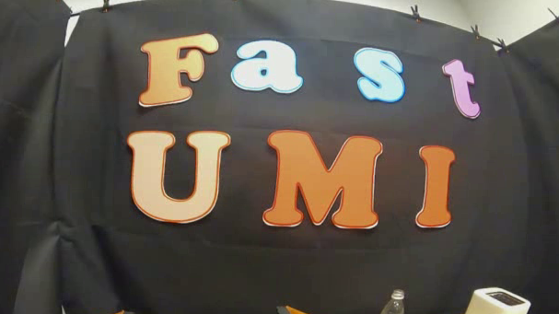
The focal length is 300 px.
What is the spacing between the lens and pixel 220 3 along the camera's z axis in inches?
38.91

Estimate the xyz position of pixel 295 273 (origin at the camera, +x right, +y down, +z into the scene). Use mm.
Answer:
(63, 393, 826)

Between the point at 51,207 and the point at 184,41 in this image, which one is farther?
the point at 184,41

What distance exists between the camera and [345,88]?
3.075ft

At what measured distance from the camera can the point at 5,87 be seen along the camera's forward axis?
21.05 inches

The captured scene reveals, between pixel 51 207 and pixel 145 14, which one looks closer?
pixel 51 207

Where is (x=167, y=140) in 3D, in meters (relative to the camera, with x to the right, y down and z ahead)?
(-0.345, -0.063, 0.866)

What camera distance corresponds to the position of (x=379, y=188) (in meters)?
0.87

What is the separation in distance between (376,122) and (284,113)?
0.980 feet

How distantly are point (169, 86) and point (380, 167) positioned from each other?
2.412ft

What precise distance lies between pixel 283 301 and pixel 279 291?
0.04 meters

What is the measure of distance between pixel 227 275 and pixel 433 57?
1.17 meters

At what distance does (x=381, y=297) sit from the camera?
2.572 feet

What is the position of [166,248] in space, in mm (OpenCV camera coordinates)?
(-341, 321, 818)

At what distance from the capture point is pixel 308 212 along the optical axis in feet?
2.81

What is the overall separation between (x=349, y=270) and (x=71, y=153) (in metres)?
0.99

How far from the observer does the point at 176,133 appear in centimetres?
88.1

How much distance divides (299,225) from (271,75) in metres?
0.54

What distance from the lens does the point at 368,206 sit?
852 mm

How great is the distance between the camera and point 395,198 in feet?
2.81
